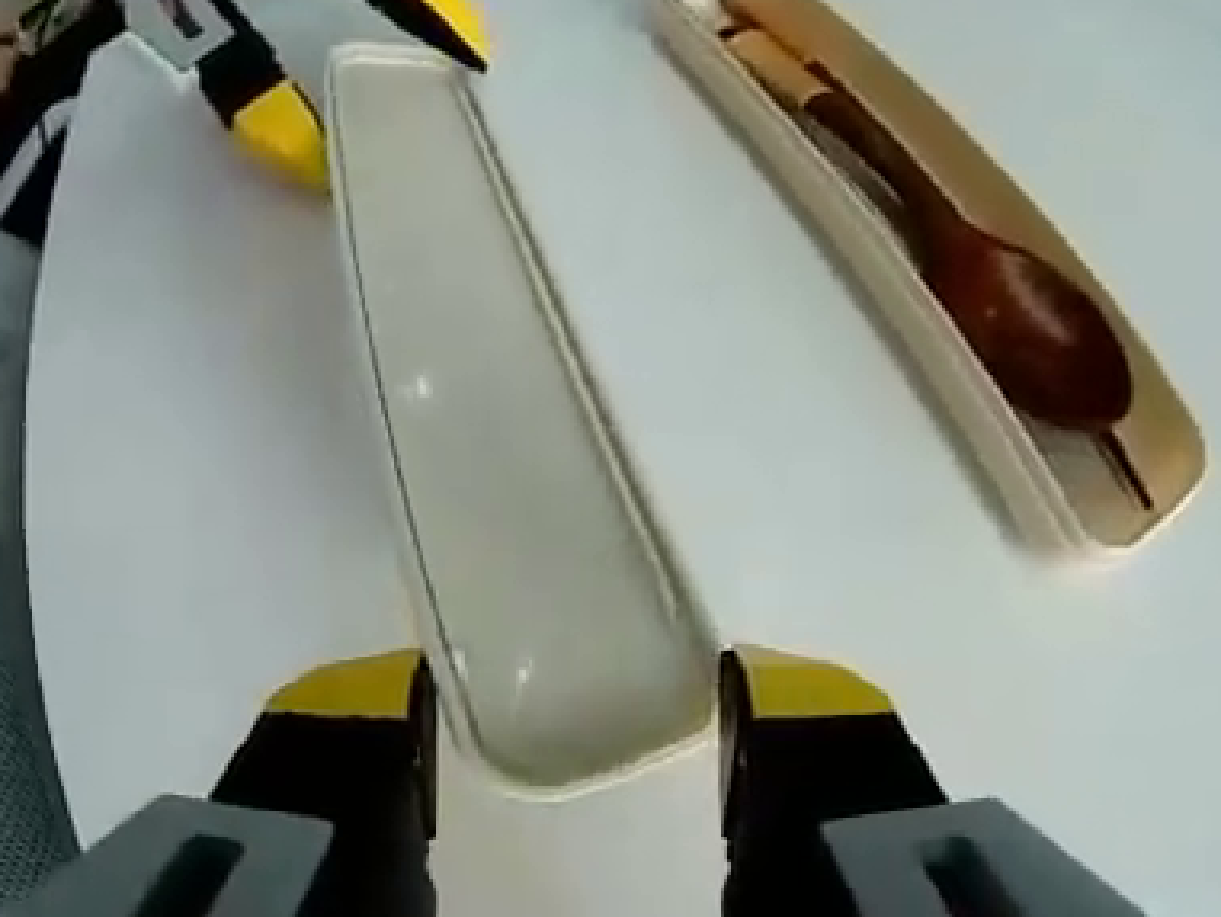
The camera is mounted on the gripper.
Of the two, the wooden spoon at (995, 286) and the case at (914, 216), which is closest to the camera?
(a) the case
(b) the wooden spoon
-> b
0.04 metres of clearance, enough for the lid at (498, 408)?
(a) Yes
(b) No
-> b
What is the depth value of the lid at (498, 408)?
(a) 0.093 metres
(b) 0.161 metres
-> b
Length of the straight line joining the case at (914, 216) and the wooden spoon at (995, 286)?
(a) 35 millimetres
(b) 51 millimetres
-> a
